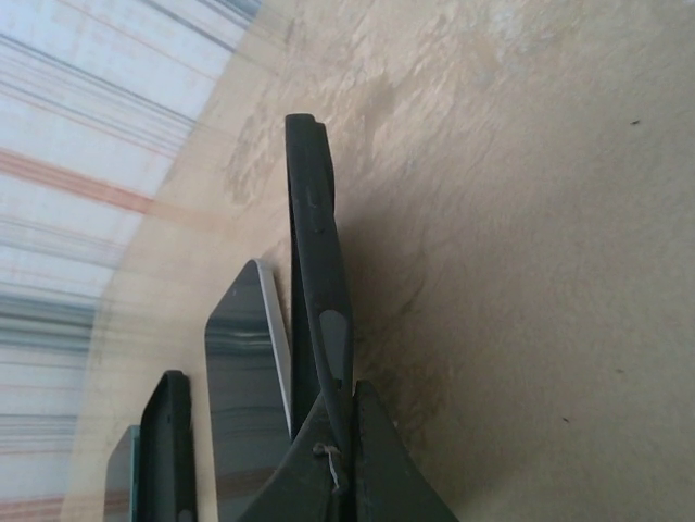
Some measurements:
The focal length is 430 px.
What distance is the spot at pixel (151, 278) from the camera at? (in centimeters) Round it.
It's roughly 42 cm from the lens.
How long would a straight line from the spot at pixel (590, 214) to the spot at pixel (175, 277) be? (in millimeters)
That's roughly 326 mm.
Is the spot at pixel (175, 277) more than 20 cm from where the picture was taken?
Yes.
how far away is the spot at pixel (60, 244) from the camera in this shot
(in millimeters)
About 544 mm from the camera.
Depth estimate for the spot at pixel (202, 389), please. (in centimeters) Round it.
It's 26 cm away.
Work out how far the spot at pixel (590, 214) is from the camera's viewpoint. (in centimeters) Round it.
Maybe 10 cm.
